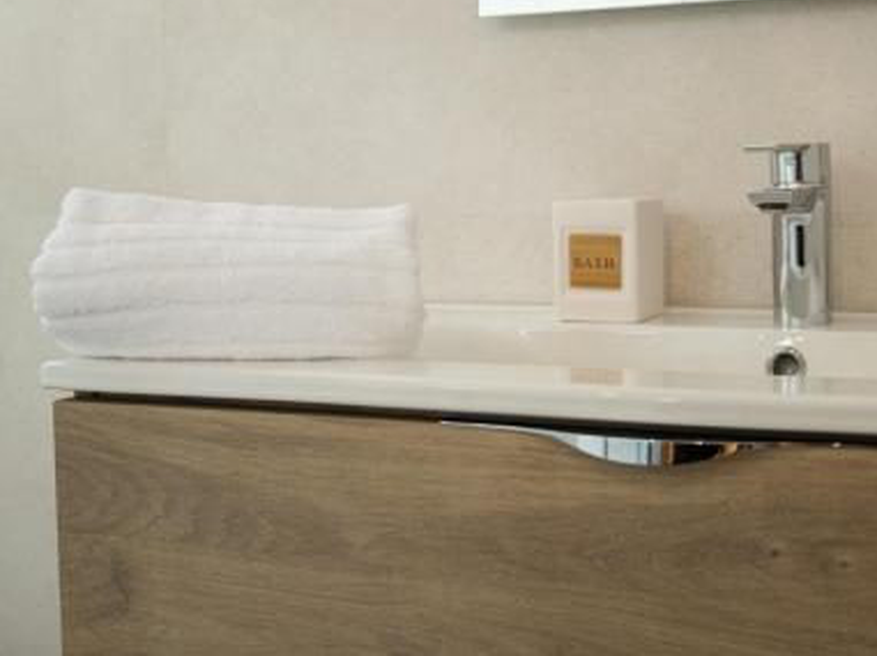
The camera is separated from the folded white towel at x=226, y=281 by 115 centimetres.
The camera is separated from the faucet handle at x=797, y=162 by 138 centimetres.
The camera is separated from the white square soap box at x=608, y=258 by 141 centimetres.
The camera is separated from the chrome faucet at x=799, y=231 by 140 centimetres.
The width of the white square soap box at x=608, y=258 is 9 centimetres.
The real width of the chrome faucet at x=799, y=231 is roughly 5 centimetres.
